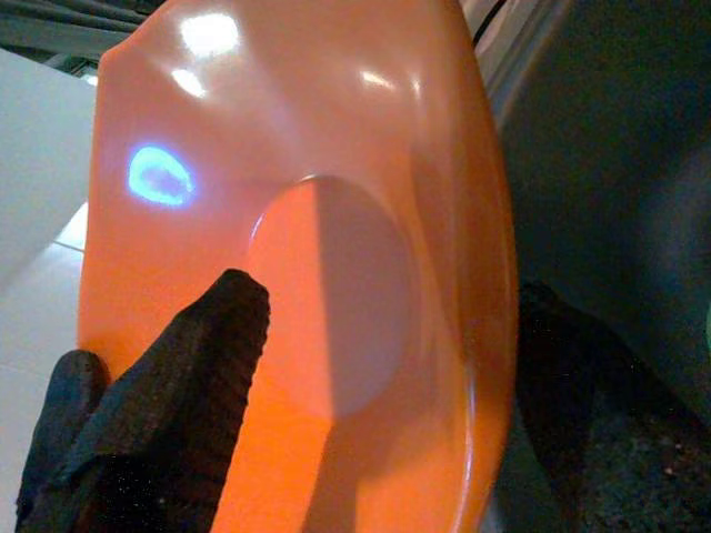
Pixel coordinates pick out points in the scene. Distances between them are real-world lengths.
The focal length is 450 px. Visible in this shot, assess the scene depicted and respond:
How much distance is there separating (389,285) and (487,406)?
8.2 centimetres

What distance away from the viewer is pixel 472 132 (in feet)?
0.229

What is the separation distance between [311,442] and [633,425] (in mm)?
110

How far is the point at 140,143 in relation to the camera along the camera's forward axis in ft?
0.657

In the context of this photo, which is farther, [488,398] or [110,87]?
[110,87]

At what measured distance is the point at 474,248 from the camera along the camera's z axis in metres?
0.068

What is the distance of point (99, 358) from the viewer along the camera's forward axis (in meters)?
0.205

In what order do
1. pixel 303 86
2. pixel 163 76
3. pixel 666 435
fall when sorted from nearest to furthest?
pixel 666 435
pixel 303 86
pixel 163 76

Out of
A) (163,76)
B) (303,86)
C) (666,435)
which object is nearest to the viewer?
(666,435)

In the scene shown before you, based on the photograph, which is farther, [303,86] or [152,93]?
[152,93]

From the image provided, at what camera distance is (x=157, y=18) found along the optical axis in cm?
16.4

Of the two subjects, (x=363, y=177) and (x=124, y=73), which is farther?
(x=124, y=73)

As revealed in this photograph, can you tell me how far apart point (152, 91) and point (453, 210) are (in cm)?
16.8

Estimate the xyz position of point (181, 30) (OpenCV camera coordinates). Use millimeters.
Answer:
(-64, -85, 164)

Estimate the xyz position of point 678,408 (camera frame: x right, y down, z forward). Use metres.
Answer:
(0.045, 0.020, 0.061)

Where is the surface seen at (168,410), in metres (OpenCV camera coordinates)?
(-0.026, 0.021, 0.061)

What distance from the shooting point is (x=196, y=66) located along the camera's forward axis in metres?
0.175

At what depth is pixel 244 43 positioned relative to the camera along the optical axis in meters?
0.156

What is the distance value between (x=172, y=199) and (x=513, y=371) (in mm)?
184

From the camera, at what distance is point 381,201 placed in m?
0.147

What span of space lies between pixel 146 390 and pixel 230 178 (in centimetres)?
14.9

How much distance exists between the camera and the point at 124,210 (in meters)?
0.209

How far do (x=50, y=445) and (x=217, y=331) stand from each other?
16.4cm
